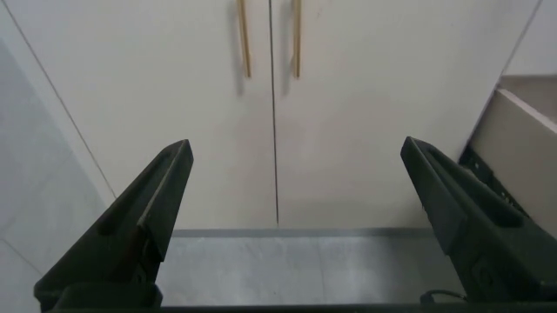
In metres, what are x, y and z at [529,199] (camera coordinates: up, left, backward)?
(-0.062, -0.398, -0.445)

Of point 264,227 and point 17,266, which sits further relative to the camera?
point 264,227

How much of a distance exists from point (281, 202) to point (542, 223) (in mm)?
482

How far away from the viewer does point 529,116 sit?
0.452 meters

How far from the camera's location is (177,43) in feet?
1.484

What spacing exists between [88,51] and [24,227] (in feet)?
1.079

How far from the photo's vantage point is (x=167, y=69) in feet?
1.574

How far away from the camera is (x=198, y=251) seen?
32.50 inches

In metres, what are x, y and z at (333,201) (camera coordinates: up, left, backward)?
(-0.101, -0.134, -0.700)

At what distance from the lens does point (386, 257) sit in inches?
31.54

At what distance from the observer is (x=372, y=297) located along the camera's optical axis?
721 millimetres

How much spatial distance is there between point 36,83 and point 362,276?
844mm

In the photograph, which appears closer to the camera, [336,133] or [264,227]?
[336,133]

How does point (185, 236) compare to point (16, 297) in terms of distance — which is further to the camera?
point (185, 236)

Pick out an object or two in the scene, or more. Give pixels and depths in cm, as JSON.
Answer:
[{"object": "double cabinet doors", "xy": [274, 96], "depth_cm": 51.5}]

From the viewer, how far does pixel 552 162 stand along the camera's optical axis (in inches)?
16.21

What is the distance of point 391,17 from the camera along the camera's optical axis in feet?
1.406

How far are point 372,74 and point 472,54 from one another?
0.532 feet
